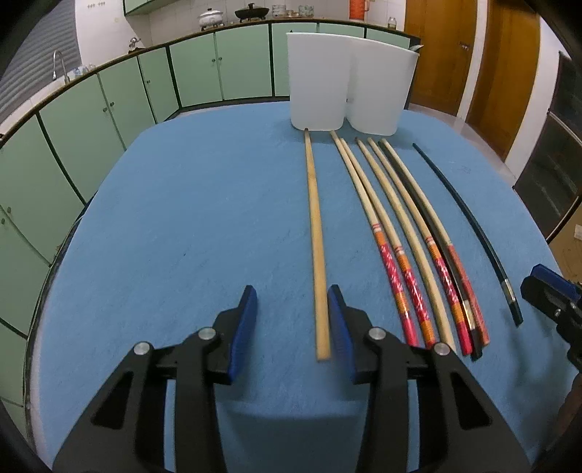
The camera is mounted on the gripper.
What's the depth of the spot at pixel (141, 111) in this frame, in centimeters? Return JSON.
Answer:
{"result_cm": 119.7}
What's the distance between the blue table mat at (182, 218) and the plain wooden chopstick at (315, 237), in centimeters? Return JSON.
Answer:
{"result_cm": 10.8}
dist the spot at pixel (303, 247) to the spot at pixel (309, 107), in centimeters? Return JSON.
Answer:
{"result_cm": 17.3}
